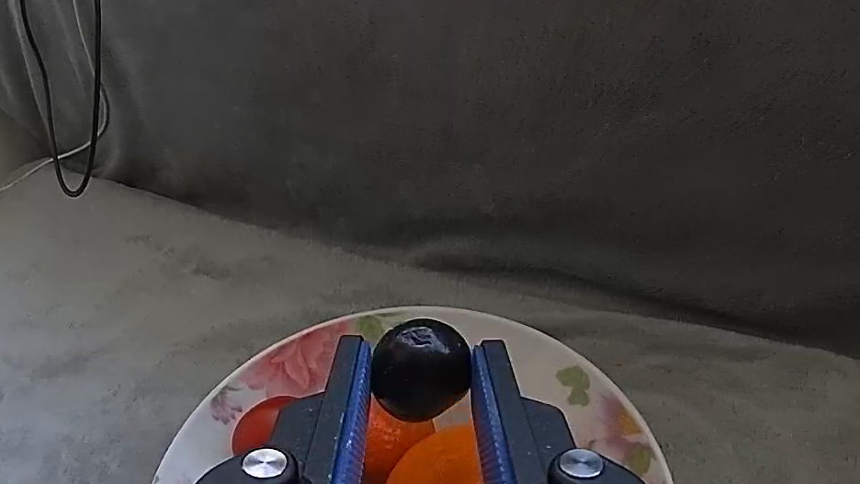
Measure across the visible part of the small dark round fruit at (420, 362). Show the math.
Actual size: about 2.4 cm
Edges: (420, 318), (420, 420)
Size in the image = 420 - 318 = 102 px
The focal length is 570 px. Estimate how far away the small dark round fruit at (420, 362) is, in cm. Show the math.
Distance from the camera = focal length * actual size / size in the image = 570 * 2.4 / 102 = 13.4 cm
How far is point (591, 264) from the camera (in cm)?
24.4
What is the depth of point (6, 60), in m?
0.356
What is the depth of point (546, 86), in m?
0.196
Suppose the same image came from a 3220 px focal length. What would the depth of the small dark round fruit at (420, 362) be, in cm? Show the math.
Distance from the camera = focal length * actual size / size in the image = 3220 * 2.4 / 102 = 75.8 cm
